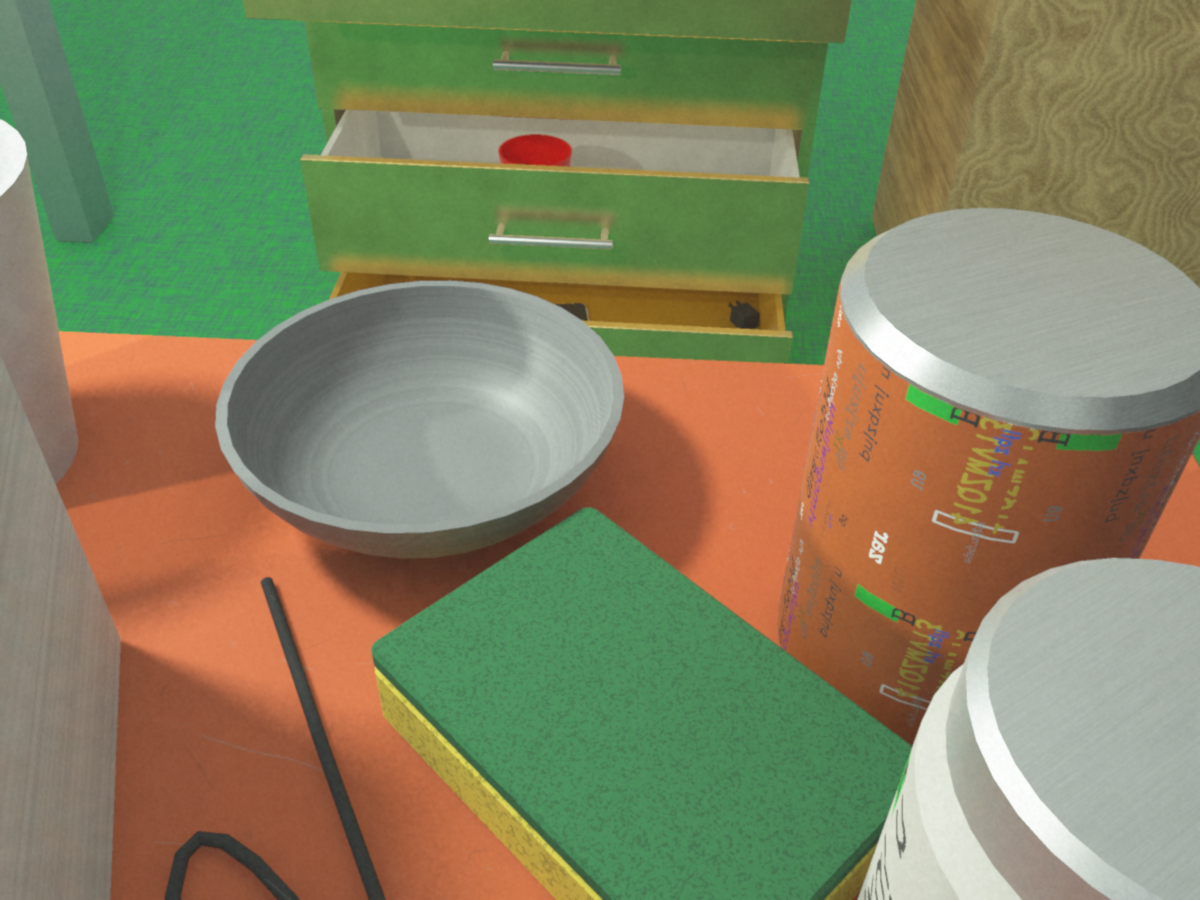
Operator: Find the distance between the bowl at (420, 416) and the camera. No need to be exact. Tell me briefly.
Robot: 347 millimeters or so.
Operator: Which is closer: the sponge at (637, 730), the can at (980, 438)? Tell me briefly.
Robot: Looks like the can.
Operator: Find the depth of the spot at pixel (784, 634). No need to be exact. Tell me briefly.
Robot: 275 millimeters or so.
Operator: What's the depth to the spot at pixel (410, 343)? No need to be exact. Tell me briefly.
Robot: Somewhere near 354 millimeters.
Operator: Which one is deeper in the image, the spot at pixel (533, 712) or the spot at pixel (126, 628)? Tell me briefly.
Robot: The spot at pixel (126, 628) is further.
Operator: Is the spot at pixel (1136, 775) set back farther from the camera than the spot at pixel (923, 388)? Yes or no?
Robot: No
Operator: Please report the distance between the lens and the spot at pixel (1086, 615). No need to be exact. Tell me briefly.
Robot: About 138 millimeters from the camera.
